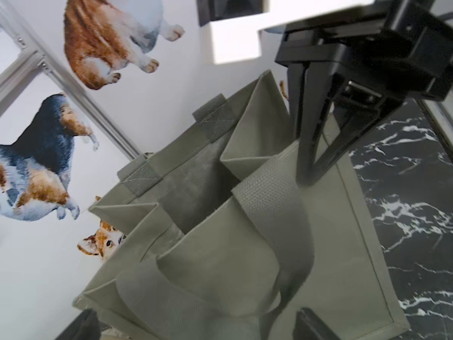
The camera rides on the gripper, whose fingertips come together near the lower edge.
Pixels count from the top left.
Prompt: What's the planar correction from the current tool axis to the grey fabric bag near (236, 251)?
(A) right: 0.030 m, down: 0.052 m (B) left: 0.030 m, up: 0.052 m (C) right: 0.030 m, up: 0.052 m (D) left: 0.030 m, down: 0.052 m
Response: A

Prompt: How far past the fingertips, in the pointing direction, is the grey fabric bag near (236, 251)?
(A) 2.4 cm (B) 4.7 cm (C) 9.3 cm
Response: C

